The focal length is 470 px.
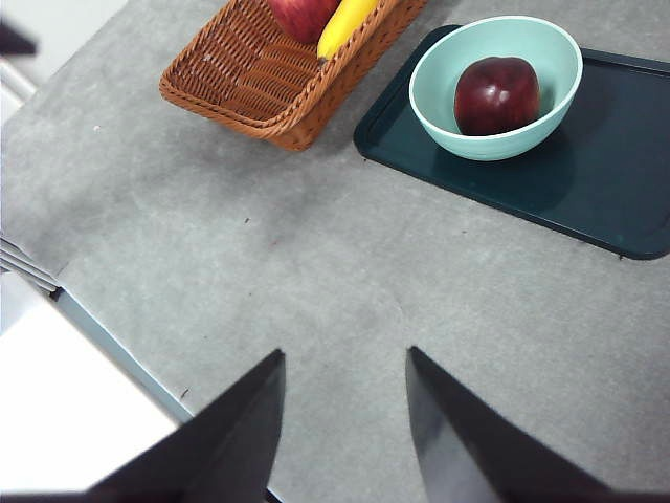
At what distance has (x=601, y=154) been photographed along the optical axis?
34.5 centimetres

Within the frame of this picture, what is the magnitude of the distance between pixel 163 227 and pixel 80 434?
193mm

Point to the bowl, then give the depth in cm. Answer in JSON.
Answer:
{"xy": [441, 114], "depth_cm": 38.6}

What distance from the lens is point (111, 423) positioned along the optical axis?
0.372 metres

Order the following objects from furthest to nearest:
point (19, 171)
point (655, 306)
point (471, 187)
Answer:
1. point (19, 171)
2. point (471, 187)
3. point (655, 306)

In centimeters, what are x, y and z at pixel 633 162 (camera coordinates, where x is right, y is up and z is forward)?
(20.4, 6.1, 33.4)

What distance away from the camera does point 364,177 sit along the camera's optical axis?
41.2cm

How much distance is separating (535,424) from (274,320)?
0.646 ft

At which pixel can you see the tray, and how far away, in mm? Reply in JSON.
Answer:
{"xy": [608, 177], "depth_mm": 335}

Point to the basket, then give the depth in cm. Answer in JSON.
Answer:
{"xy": [262, 84], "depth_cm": 50.8}

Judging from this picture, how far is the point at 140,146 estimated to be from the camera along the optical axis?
0.541 metres

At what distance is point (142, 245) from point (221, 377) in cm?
17.5

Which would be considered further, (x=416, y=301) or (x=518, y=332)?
(x=416, y=301)

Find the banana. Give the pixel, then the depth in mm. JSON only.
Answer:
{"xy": [342, 23], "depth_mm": 438}

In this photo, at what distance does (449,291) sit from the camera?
33.6 cm

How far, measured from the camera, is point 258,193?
0.445 m

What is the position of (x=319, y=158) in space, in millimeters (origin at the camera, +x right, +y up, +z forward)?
(-22, 86, 441)

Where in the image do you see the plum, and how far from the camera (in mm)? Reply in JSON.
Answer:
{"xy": [496, 94], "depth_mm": 333}

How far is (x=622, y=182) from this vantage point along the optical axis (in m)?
0.329

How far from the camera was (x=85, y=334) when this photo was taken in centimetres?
42.9

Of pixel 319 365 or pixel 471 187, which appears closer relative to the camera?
pixel 319 365

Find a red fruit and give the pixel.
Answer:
(305,12)

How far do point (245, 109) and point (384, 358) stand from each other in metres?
0.310
